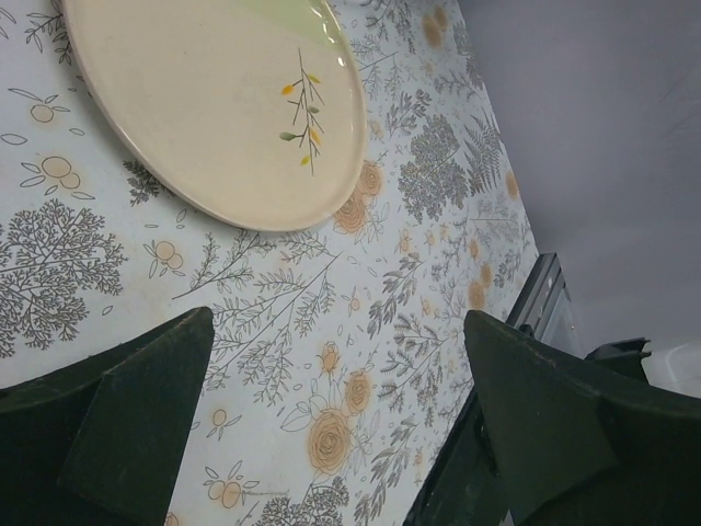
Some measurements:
The scene depth at pixel column 570, row 239 is 0.679m.
Pixel column 530, row 346 has a depth from the camera of 0.105m.
Looking through the camera, pixel column 332, row 218 is about 0.319m away.
The camera's distance to pixel column 639, row 364 comes out to 0.400m.
The camera's distance to pixel column 550, row 333 comes out to 0.645m.
From where the picture was taken, pixel column 466, row 208 is about 0.487m away.
